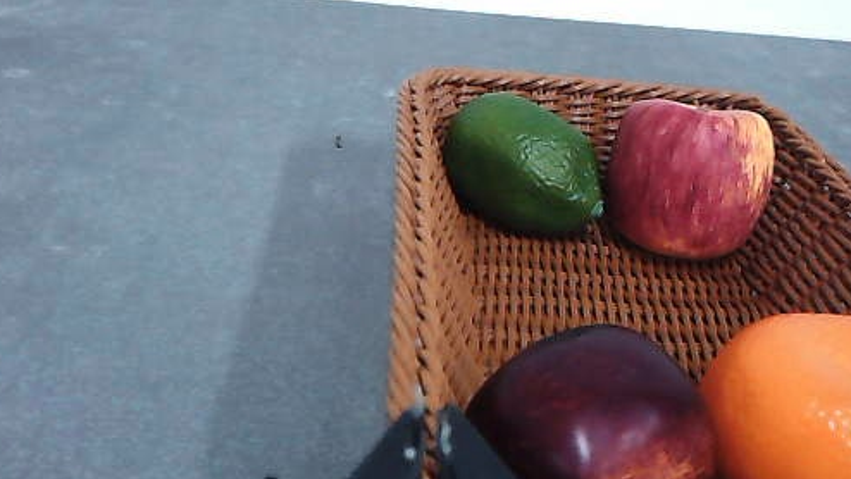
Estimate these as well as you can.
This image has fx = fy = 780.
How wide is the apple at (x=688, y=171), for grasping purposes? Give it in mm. 68 millimeters or so.
